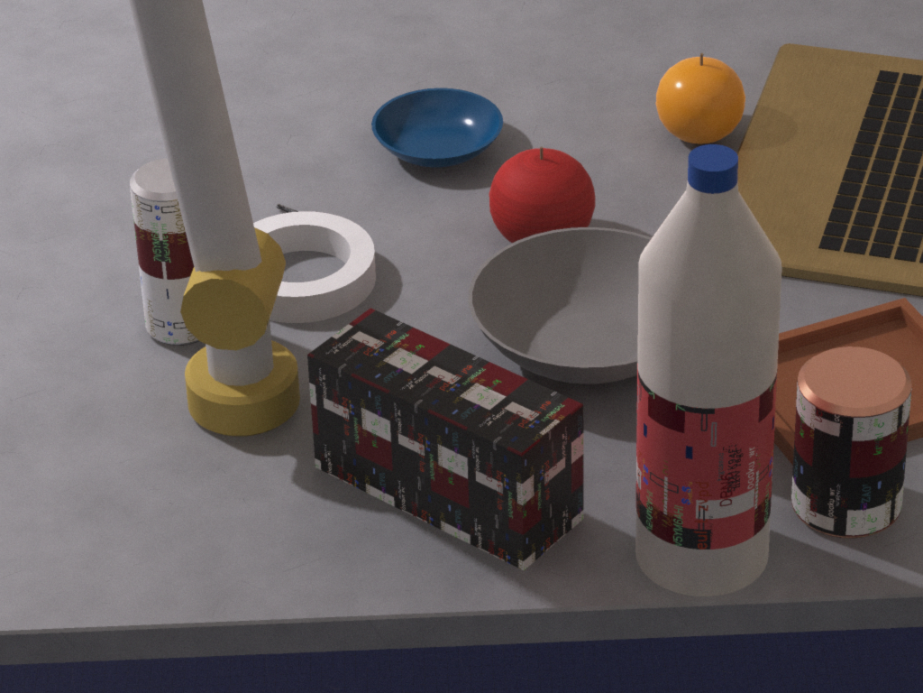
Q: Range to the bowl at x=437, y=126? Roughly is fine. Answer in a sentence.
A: The image puts the bowl at x=437, y=126 at a depth of 2.4m.
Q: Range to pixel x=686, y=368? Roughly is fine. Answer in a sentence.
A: The image puts pixel x=686, y=368 at a depth of 1.8m.
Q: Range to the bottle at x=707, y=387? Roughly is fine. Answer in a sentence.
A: The image puts the bottle at x=707, y=387 at a depth of 1.8m.
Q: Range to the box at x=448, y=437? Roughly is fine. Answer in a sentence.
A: The image puts the box at x=448, y=437 at a depth of 1.9m.
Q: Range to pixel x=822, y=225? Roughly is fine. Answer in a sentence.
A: The image puts pixel x=822, y=225 at a depth of 2.2m.
